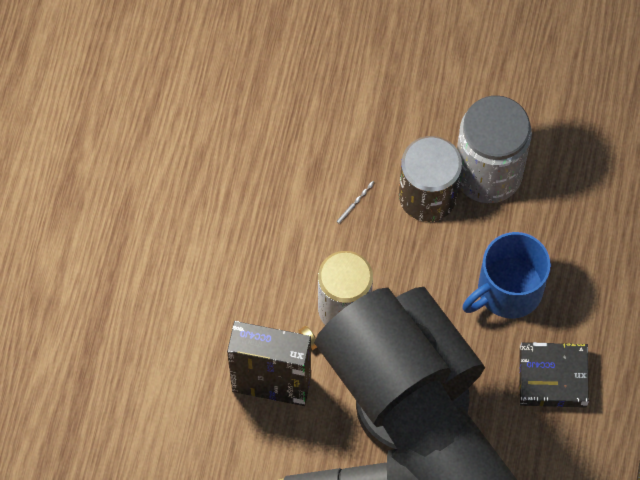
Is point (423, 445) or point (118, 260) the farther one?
point (118, 260)

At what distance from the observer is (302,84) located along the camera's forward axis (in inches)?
112.19

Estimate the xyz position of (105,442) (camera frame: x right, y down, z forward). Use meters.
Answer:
(-0.261, 0.247, 2.677)

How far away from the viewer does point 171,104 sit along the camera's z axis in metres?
2.839

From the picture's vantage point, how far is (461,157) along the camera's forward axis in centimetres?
271.2

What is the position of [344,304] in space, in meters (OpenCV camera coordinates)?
(0.029, 0.077, 2.624)

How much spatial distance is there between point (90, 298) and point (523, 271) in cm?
54.2

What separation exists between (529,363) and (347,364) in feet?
1.232

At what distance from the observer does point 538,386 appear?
2.676 meters

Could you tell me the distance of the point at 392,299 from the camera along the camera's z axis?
241.3 centimetres

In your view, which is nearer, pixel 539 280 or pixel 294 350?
pixel 294 350

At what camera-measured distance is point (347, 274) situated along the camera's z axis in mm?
2626

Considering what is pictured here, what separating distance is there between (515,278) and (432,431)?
0.415 meters

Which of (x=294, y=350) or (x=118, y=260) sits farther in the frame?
(x=118, y=260)

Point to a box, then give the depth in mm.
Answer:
(554, 374), 2682 mm

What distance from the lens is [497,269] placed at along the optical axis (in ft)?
9.035

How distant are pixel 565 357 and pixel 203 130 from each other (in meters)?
0.550

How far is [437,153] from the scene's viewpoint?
2695mm
